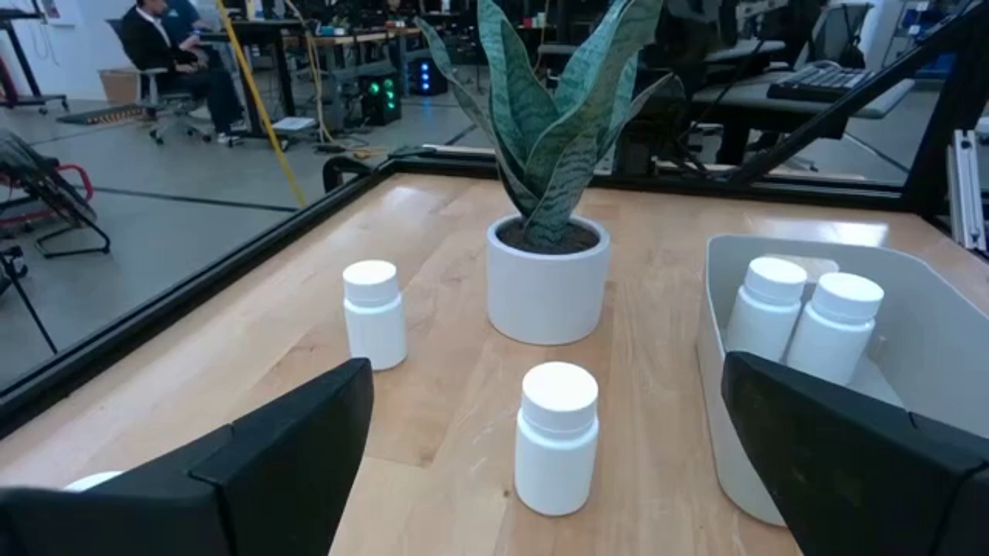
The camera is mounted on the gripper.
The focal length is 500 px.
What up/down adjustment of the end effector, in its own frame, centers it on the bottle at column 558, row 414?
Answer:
You'd move 7.8 cm down.
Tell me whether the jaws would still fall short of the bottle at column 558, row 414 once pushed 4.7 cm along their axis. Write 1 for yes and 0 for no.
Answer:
1
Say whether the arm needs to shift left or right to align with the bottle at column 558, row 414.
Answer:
Right for the bottle at column 558, row 414.
